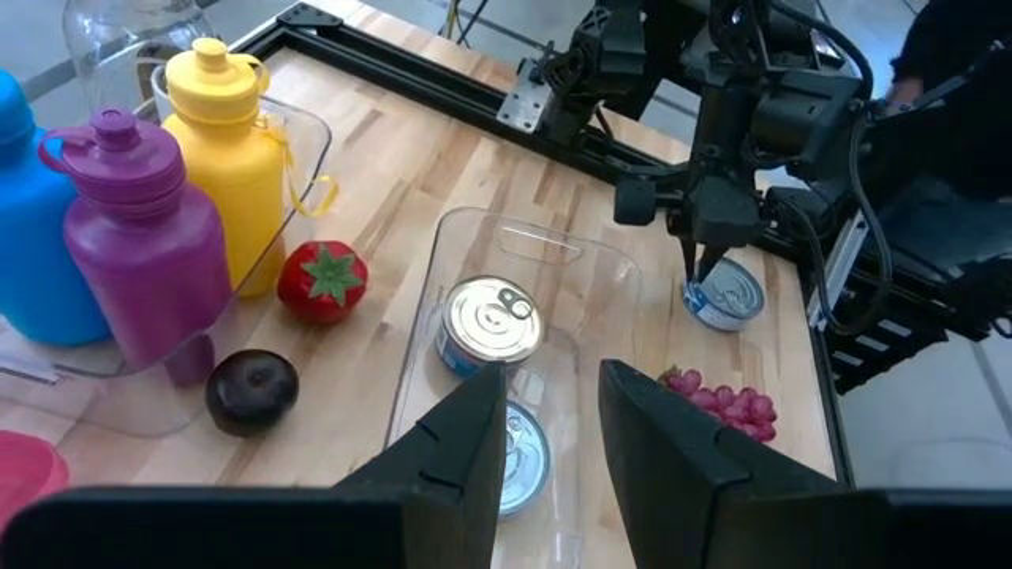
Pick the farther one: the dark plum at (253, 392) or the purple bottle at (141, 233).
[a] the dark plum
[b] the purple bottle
[a] the dark plum
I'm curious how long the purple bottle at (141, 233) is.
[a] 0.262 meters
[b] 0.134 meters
[b] 0.134 meters
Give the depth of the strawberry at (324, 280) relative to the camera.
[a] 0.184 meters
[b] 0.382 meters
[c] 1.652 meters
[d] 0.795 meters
[b] 0.382 meters
